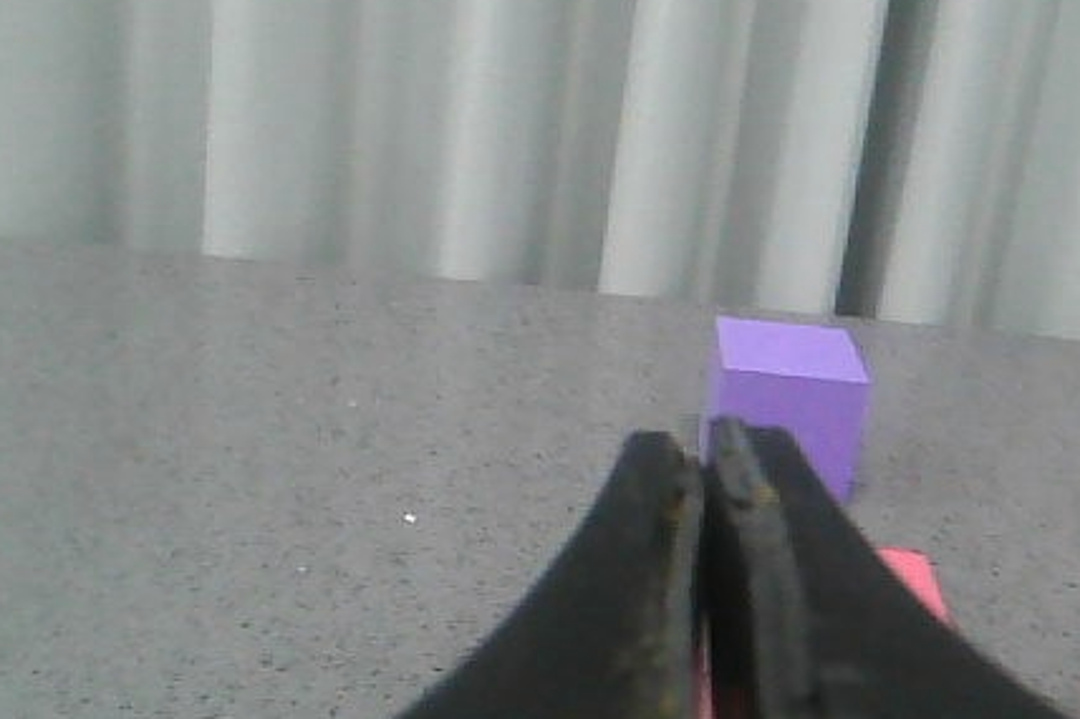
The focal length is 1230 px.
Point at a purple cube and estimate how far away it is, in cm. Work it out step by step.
Location: (786, 374)
Edge pixels: (710, 397), (865, 417)
Size in pixels = sqrt((865 - 710)^2 + (417 - 397)^2) = 156 px
Actual size ≈ 6.5 cm
Depth = focal length * actual size / size in pixels = 1230 * 6.5 / 156 = 51.2 cm
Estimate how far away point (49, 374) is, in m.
0.555
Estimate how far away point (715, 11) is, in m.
0.721
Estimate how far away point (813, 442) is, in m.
0.513
